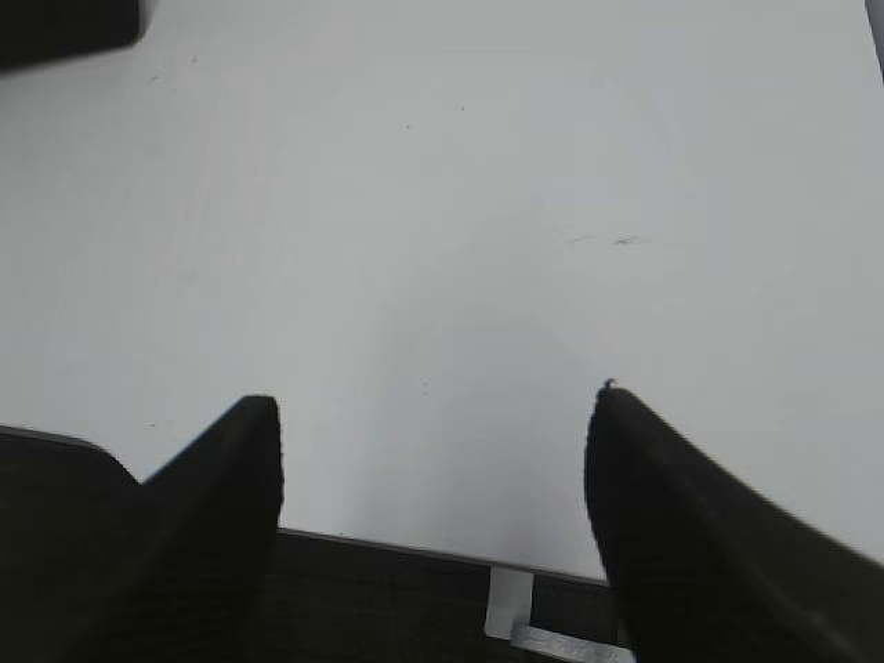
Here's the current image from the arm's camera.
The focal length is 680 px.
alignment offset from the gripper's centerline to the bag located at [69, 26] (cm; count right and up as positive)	[-20.3, 5.7]
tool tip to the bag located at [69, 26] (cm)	38.8
